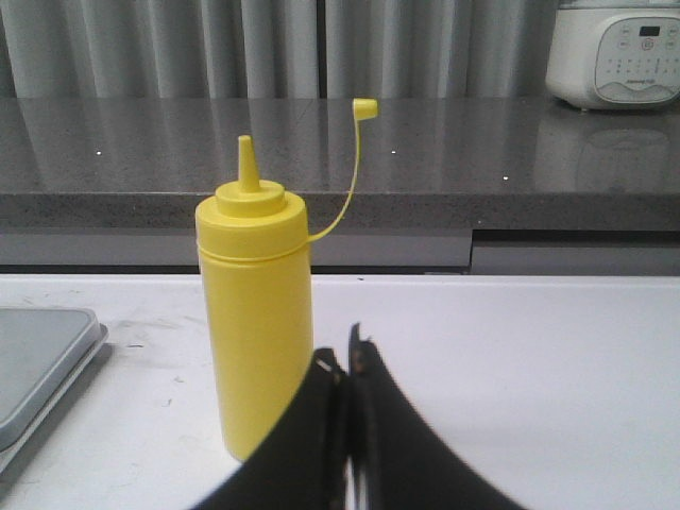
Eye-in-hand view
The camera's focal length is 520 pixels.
the bottle at pixel <253, 238> lateral displacement:
0.047 metres left.
range to the bottle at pixel <253, 238>:
0.267 metres.
